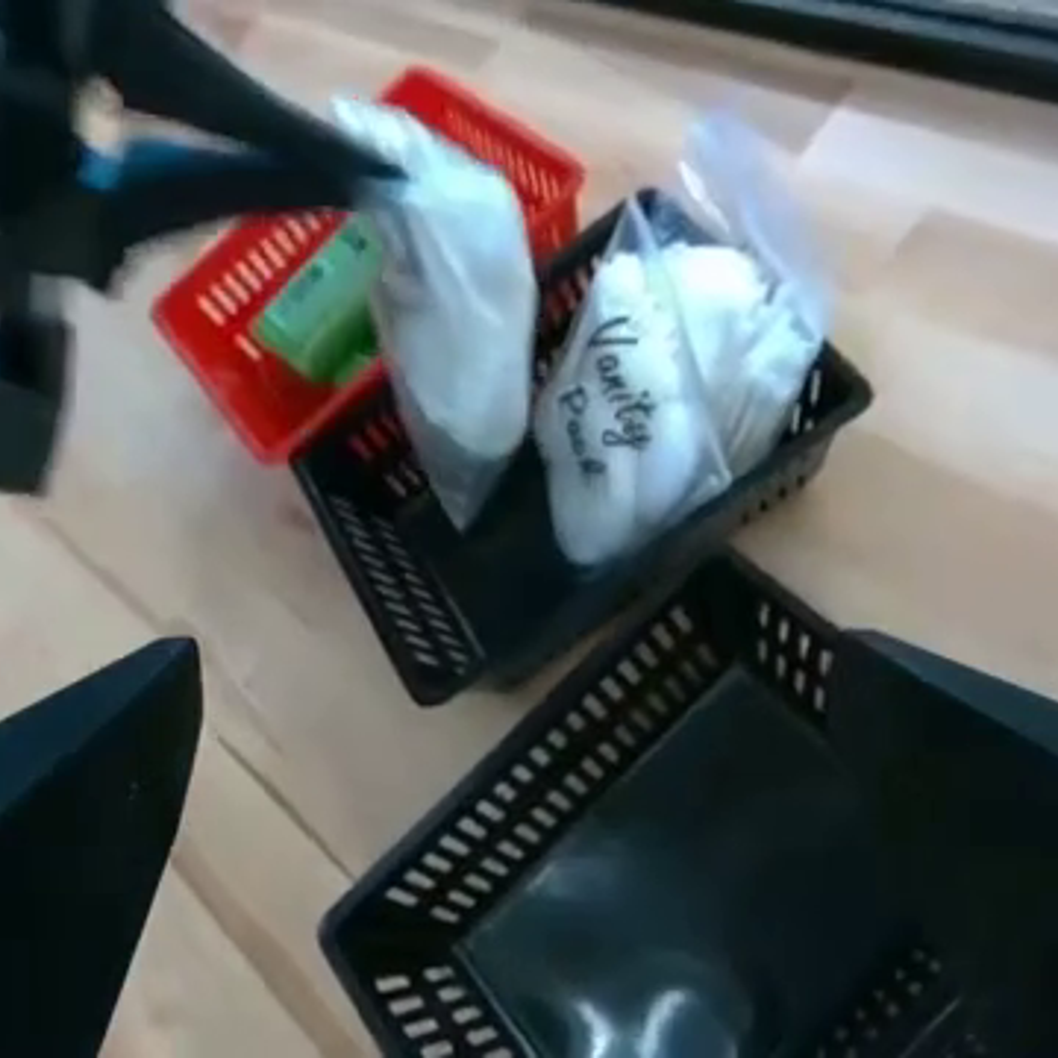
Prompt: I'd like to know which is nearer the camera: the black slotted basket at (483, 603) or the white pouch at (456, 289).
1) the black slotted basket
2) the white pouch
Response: 2

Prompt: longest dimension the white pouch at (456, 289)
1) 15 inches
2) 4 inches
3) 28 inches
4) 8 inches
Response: 2

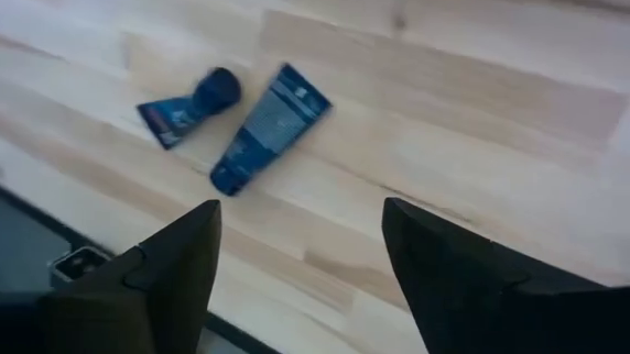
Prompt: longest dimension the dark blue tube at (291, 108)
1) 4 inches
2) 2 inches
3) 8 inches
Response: 1

